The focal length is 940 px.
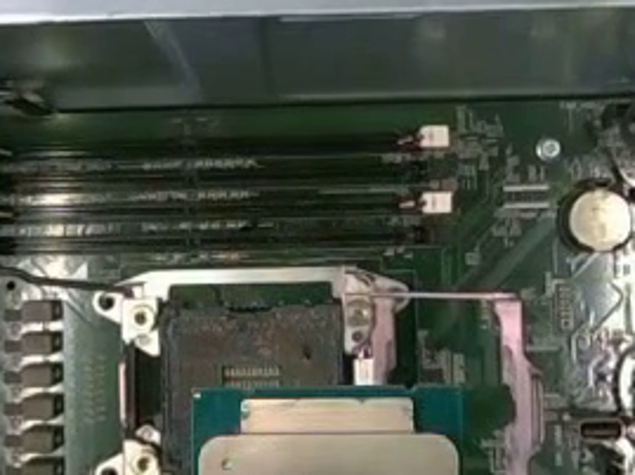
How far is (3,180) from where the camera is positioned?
301 millimetres

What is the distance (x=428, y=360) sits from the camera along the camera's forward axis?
308mm

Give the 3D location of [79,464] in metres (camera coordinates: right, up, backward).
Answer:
(-0.077, -0.073, -0.304)

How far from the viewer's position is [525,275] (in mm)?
310

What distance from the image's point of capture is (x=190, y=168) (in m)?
0.306

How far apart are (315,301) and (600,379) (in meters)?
0.096

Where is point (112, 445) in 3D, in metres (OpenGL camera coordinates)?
(-0.067, -0.067, -0.304)

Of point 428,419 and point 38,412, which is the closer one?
point 428,419

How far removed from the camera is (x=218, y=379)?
302mm

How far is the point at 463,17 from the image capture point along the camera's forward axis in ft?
0.547

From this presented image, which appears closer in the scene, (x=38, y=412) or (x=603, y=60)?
(x=603, y=60)

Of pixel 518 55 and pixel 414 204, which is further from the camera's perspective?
pixel 414 204

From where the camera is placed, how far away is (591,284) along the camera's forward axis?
0.311 m

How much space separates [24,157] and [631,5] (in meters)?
0.206

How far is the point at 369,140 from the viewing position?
0.307 meters

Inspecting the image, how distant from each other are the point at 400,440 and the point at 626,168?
186mm

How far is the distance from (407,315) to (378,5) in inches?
6.41

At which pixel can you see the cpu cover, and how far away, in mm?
(515, 436), 307 mm
